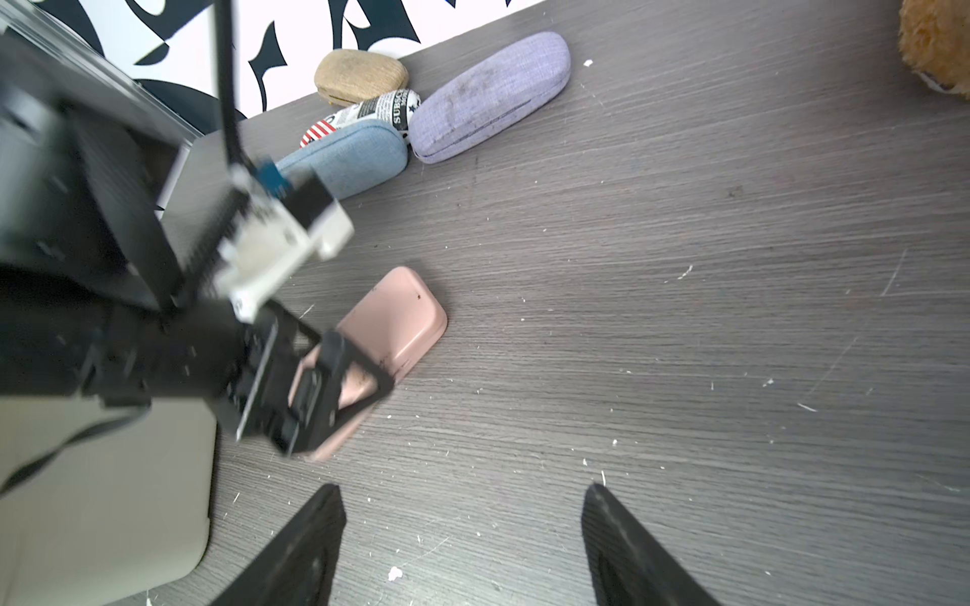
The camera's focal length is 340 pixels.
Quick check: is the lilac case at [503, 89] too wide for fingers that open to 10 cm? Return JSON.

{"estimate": false}

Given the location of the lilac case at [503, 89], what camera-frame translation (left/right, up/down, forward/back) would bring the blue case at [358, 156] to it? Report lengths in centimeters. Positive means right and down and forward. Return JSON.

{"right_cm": 13.9, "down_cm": -3.7, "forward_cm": -4.2}

